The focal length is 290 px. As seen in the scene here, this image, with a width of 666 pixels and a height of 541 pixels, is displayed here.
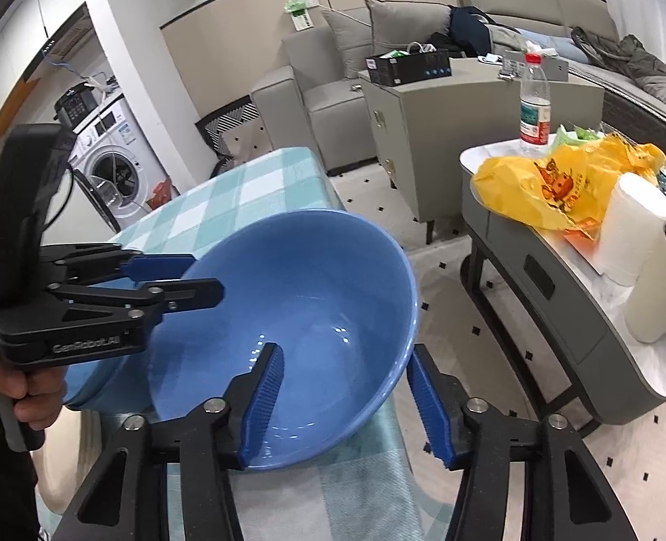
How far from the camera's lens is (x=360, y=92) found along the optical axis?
1.049 meters

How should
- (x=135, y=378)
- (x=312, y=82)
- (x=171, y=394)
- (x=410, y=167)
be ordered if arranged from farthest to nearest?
1. (x=312, y=82)
2. (x=410, y=167)
3. (x=135, y=378)
4. (x=171, y=394)

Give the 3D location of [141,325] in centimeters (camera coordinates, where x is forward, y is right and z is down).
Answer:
(10.7, -8.7, 2.4)

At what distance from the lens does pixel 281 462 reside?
3.63 inches

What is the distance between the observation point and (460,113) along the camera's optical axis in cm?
53.6

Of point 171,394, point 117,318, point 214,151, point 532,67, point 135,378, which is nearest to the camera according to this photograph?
point 117,318

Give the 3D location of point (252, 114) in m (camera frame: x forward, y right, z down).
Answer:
(1.653, -0.539, -1.038)

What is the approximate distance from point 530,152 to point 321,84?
141.6cm

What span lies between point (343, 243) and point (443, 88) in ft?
1.758

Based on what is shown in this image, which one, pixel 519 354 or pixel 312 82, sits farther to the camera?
pixel 312 82

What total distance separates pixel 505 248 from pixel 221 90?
1.873 meters

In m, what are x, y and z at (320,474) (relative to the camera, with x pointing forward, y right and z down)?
(0.156, -0.010, 0.136)

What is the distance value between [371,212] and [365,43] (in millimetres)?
984

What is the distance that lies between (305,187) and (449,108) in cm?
40.2

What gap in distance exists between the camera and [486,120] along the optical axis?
0.546 metres

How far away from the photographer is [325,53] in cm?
132.5

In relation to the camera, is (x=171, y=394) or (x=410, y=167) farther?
(x=410, y=167)

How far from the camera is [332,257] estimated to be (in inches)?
7.92

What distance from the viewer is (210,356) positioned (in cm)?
18.7

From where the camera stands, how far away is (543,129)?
0.402 metres

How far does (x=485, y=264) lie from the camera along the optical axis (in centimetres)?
74.3

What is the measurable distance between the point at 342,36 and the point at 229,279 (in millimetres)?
1574

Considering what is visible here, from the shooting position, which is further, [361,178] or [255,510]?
[361,178]
